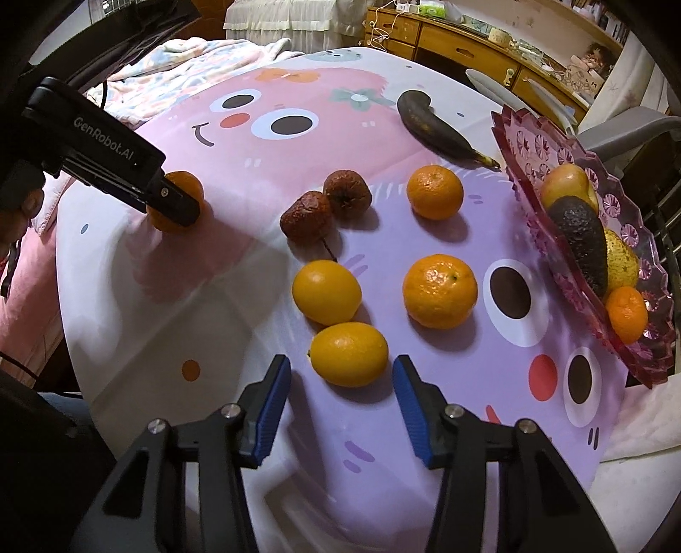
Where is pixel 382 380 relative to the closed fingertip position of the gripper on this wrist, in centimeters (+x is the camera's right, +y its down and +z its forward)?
(2.1, 1.0, 0.2)

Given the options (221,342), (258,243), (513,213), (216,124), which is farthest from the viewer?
(216,124)

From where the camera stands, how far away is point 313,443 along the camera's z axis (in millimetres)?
117

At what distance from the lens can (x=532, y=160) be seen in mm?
179

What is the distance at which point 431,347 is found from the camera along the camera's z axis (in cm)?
14.0

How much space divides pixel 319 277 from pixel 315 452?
89 millimetres

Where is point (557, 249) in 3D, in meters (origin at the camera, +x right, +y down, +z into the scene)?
(0.104, -0.021, 0.092)

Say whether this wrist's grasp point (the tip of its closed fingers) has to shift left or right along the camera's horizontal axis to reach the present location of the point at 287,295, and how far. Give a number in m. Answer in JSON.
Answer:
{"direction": "left", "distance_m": 0.032}

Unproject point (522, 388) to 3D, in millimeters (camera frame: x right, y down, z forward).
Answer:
(117, 62, 131)

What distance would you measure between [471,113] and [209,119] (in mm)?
343

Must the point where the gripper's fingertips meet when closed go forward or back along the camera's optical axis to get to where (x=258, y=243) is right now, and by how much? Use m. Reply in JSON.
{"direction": "forward", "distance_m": 0.031}

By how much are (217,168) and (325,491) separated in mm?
247

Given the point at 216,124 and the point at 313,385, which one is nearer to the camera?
the point at 313,385

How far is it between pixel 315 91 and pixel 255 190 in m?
0.194

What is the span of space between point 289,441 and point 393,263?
0.119 m

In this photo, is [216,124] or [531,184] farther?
[216,124]

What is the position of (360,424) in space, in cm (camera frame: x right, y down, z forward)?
(1.0, 6.8, 12.2)

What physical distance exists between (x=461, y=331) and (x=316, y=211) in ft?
0.360

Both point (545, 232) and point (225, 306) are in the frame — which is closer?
point (545, 232)

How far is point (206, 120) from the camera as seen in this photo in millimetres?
225

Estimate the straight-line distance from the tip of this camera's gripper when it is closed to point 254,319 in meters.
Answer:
0.056

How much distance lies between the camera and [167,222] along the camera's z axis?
144 millimetres

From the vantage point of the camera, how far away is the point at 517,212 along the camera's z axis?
0.627ft

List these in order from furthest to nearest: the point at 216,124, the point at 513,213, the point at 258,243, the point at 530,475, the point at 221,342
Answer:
the point at 216,124, the point at 513,213, the point at 258,243, the point at 221,342, the point at 530,475

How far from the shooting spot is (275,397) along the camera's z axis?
85 millimetres

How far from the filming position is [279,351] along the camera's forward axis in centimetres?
13.5

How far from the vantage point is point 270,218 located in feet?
0.553
